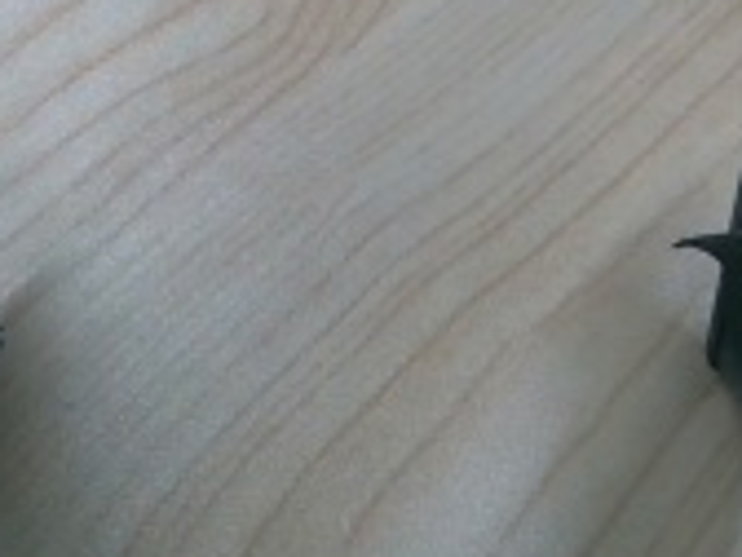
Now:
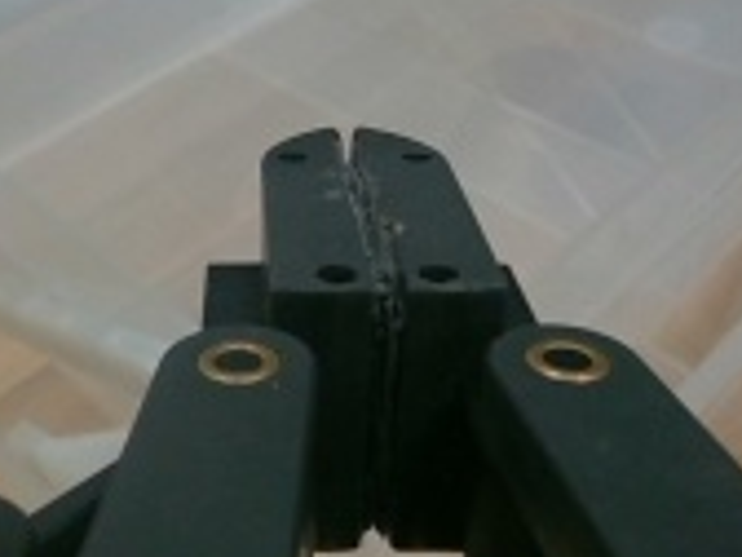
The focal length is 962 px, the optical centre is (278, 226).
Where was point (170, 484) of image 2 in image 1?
on the gripper
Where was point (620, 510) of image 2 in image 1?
on the gripper
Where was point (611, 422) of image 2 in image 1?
on the gripper
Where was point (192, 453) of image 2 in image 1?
on the gripper
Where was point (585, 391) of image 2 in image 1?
on the gripper
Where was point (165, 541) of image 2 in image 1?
on the gripper
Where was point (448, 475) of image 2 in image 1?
on the gripper
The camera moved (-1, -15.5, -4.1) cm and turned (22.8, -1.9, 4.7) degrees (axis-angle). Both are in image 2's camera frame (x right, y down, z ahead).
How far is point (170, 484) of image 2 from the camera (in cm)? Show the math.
Match in image 1: it moves with the camera, so can't triangulate
Depth by eye ≈ 6.3 cm
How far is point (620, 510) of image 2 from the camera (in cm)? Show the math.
Match in image 1: it moves with the camera, so can't triangulate
Depth by eye ≈ 5.9 cm
